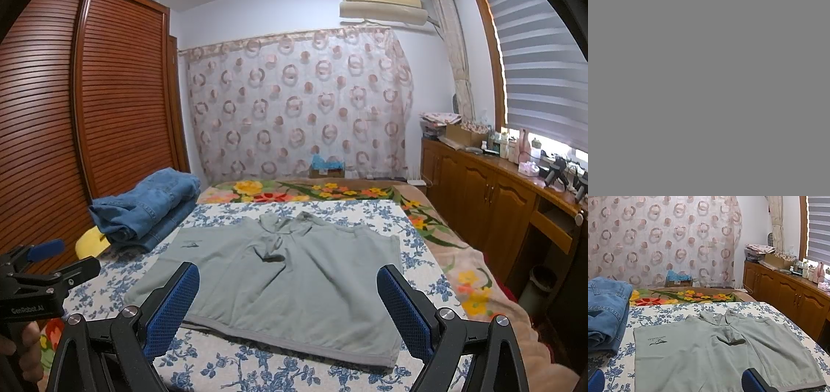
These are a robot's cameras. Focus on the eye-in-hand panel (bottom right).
less depth (the point at (727,252) vs the point at (767,323)): The point at (767,323)
range to the point at (757,345): 1.2 ft
the point at (696,222) or the point at (666,303) farther away: The point at (696,222)
distance from the point at (589,231) to the point at (703,228): 5.0 ft
depth at the point at (703,228): 7.0 ft
the point at (589,231) distance from viewpoint: 5.3 ft
